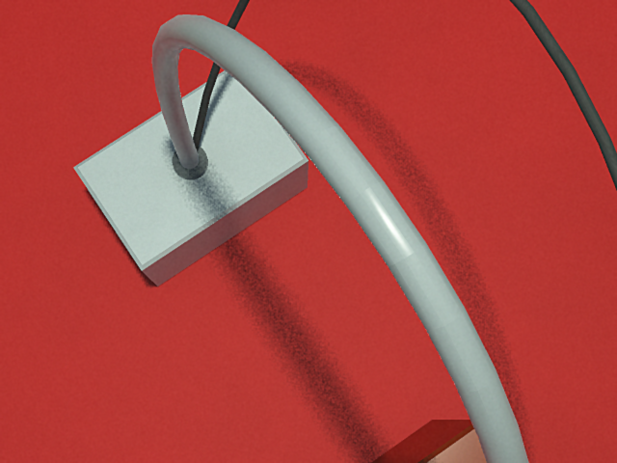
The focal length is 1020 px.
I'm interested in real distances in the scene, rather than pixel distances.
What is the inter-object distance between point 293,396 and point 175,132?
0.599ft

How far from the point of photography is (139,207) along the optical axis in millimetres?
533

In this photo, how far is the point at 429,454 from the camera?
0.43 meters

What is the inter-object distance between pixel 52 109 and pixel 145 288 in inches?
4.87

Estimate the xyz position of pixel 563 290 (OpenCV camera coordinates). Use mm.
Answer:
(150, 35, 595)

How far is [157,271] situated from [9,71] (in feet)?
0.55

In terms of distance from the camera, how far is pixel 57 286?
1.943ft

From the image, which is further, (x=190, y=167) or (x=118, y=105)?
(x=118, y=105)

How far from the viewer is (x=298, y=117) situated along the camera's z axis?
9.10 inches

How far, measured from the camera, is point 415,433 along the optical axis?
56.7cm

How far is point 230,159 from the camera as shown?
53.8 cm

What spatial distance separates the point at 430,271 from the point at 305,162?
1.062 ft

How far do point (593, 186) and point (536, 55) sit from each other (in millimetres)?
88

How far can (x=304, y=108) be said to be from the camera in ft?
0.76

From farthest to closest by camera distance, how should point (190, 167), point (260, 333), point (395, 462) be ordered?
point (260, 333)
point (190, 167)
point (395, 462)

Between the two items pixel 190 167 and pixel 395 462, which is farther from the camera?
pixel 190 167

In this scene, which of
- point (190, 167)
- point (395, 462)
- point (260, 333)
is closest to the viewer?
point (395, 462)

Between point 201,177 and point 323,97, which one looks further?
point 323,97

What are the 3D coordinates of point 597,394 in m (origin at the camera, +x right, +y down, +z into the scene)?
(0.166, 0.094, 0.584)

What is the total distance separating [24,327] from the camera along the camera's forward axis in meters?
0.59

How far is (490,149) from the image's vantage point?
0.61 m

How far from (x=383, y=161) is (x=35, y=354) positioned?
0.23 m

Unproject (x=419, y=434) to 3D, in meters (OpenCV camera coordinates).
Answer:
(0.060, 0.108, 0.542)
